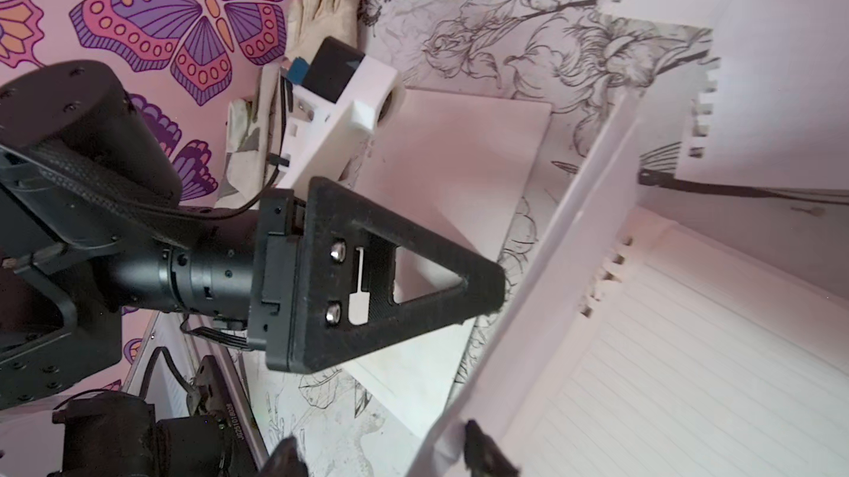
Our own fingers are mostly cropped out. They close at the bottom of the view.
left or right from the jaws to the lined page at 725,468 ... right
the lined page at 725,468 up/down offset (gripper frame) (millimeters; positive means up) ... -64
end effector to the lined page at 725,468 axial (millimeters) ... 44
